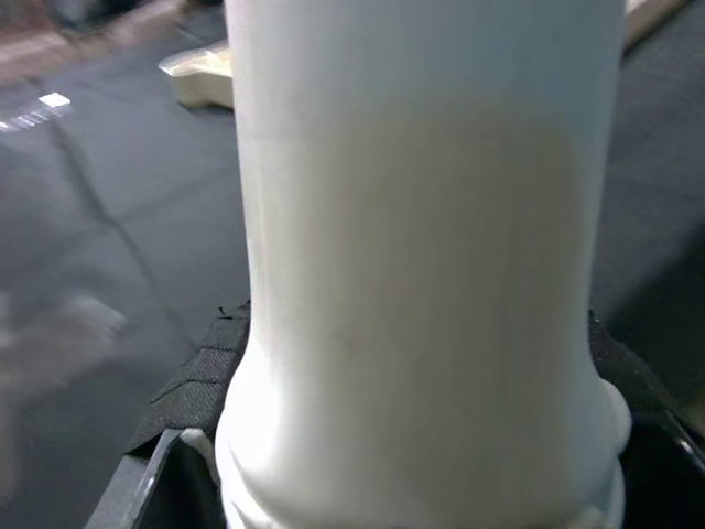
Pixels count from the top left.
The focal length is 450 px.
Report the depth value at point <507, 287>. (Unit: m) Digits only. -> 0.056
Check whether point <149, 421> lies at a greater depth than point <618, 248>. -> no
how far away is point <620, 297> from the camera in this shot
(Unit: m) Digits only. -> 0.218
